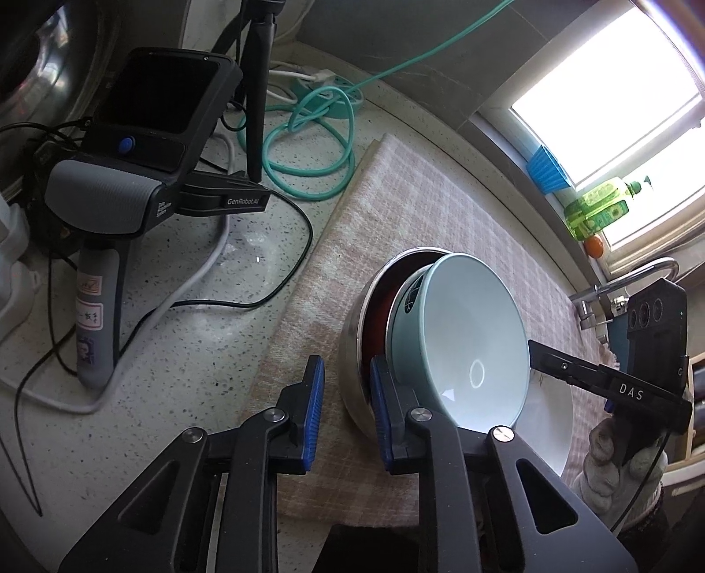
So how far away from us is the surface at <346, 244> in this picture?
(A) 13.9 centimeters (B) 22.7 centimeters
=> B
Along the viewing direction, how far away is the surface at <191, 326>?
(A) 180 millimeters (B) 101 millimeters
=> A
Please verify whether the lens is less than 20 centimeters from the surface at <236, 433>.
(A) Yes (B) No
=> A
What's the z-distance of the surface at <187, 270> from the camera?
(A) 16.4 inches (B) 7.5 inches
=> B
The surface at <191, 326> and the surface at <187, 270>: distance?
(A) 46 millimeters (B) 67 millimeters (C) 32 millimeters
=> A
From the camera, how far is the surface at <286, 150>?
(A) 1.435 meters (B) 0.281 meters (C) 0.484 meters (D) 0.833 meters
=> B
